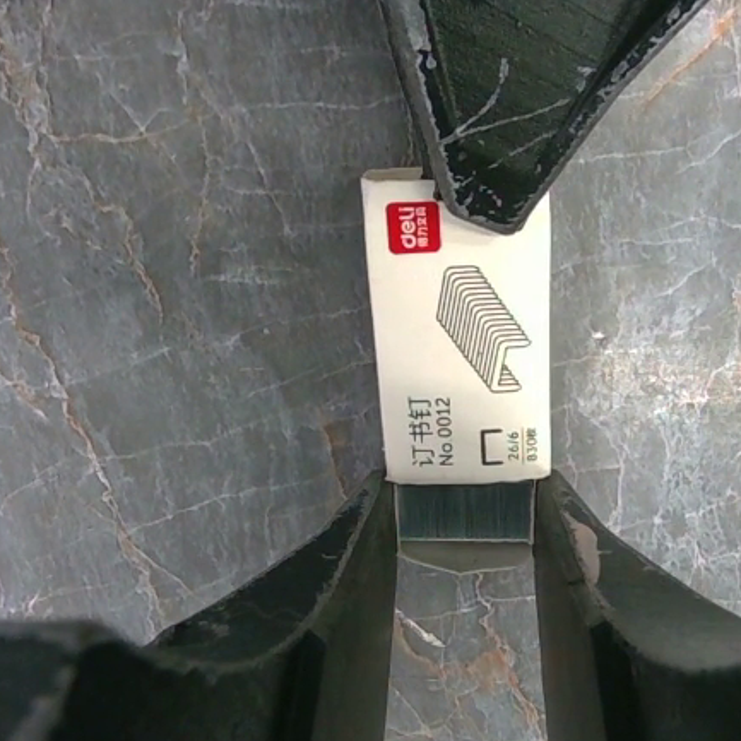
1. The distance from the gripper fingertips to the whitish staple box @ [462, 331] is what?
39 millimeters.
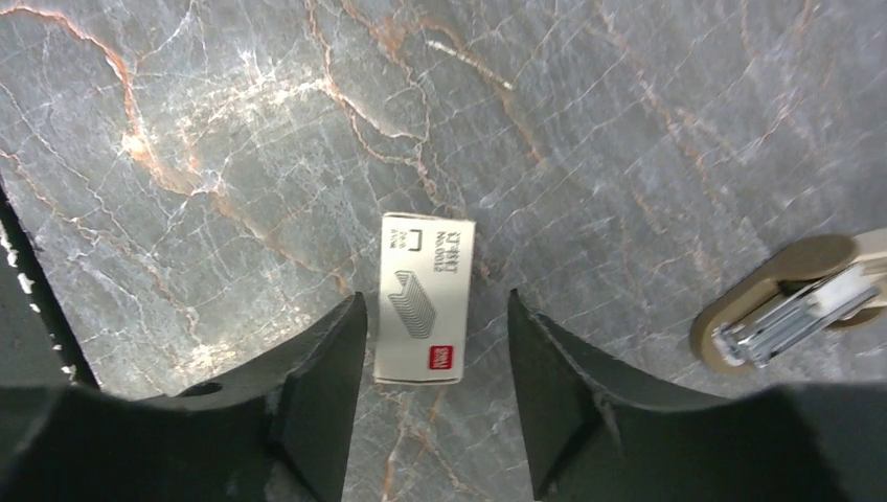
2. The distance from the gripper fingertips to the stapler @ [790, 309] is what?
130 millimeters.
